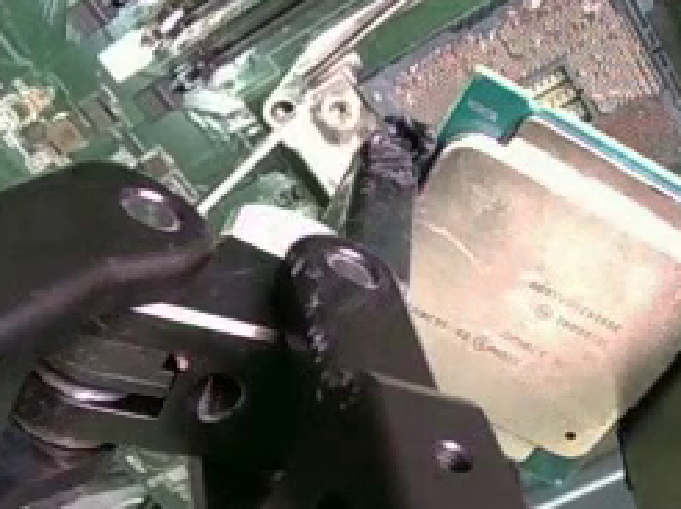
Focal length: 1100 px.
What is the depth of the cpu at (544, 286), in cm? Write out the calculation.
True size ≈ 4.1 cm
Opposite edges: (412, 209), (670, 359)
Size in pixels = sqrt((670 - 412)^2 + (359 - 209)^2) = 298 px
Distance from the camera = focal length * true size / size in pixels = 1100 * 4.1 / 298 = 15.1 cm
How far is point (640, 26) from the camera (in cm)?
22.4
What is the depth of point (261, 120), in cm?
23.9
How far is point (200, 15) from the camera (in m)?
0.223
